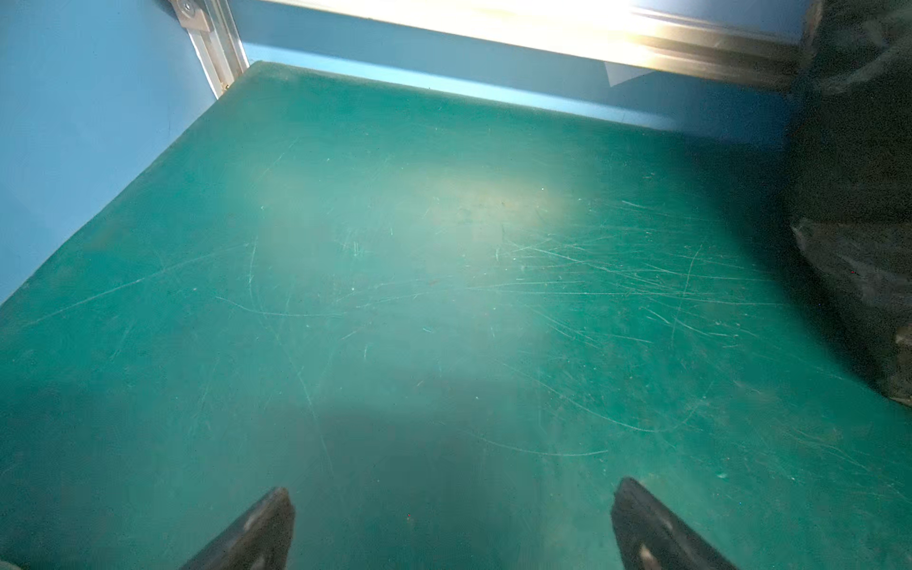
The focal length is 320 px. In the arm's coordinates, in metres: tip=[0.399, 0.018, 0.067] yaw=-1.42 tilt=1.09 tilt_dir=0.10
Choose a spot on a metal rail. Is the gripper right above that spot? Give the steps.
Metal rail: at (543, 30)
Spot straight below the gripper: (433, 513)
Error right in the picture ≈ 0.080 m
Error up in the picture ≈ 0.320 m
Picture right, in the arm's axes = (cos(yaw), sin(yaw)) = (cos(-1.42), sin(-1.42)) = (0.150, -0.989)
Picture up, in the arm's axes = (-sin(yaw), cos(yaw)) = (0.989, 0.150)
Move = error right × picture right + error up × picture up = 0.080 × (0.150, -0.989) + 0.320 × (0.989, 0.150) = (0.328, -0.031) m
Target = tip + move = (0.399, 0.018) + (0.328, -0.031) = (0.727, -0.013) m
Distance to move = √(0.328² + (-0.031)²) = 0.329 m
Lined up (within 0.02 m)? 0.329 ≥ 0.02, so no
